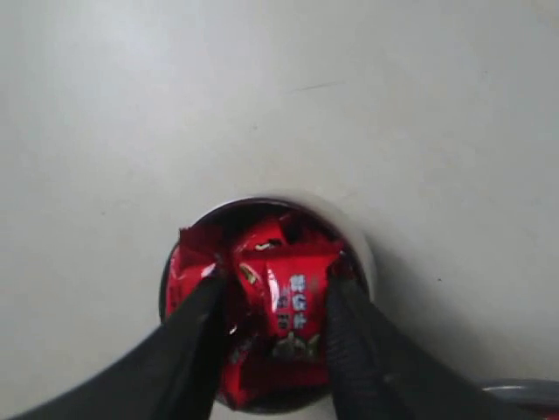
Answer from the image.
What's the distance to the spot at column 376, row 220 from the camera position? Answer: About 8.0 in
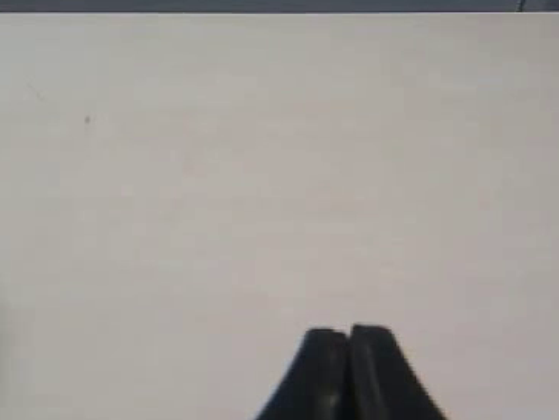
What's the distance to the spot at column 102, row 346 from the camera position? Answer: About 14.2 in
